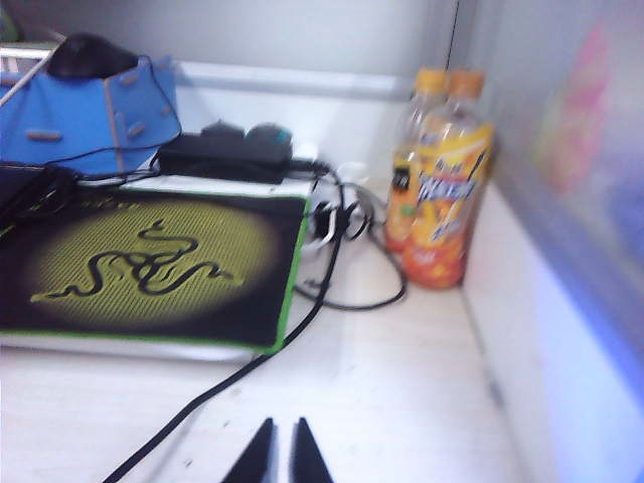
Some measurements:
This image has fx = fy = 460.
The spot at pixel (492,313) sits 40.6 centimetres from the camera.
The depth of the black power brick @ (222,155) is 55.3 centimetres.
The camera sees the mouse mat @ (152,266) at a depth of 39.6 centimetres.
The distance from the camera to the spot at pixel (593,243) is 26.7 centimetres.
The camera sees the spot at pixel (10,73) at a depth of 50.3 centimetres.
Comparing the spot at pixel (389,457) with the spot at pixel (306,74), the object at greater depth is the spot at pixel (306,74).
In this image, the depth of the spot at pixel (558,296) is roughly 29.5 centimetres.
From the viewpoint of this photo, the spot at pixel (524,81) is 39.4 centimetres away.
